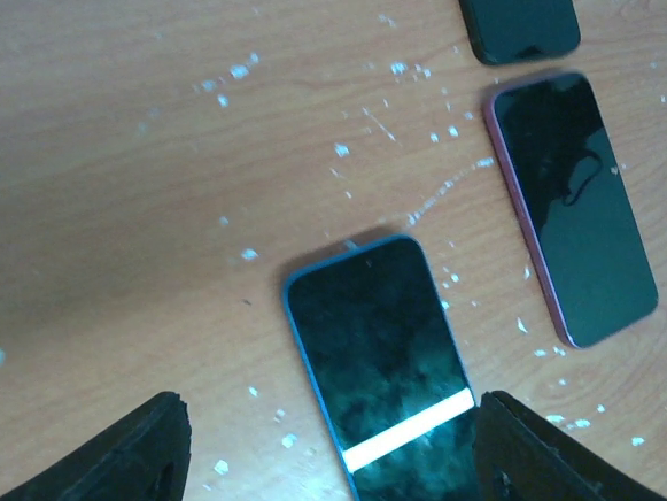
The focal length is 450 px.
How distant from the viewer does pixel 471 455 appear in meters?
0.216

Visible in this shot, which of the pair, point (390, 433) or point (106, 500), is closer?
point (106, 500)

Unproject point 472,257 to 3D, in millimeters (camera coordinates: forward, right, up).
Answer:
(234, 72, -4)

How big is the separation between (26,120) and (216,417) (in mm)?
145

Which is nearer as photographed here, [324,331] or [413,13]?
[324,331]

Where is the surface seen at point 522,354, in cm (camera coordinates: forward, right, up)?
(23.7, 10.0, -5.5)

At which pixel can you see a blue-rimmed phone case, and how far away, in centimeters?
(380,368), 20.4 centimeters

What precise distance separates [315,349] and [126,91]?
13.8 cm

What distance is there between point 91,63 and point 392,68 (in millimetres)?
141

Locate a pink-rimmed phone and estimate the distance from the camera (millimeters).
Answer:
(576, 207), 248 millimeters

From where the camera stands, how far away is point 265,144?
208mm

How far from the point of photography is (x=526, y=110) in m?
0.244

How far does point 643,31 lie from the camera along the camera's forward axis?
0.290m

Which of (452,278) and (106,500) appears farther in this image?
(452,278)

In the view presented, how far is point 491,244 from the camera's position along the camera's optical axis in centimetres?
23.9

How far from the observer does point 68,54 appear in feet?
0.610

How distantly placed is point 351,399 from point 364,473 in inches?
1.33

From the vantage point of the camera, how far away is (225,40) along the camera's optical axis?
207 millimetres

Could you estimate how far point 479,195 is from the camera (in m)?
0.240
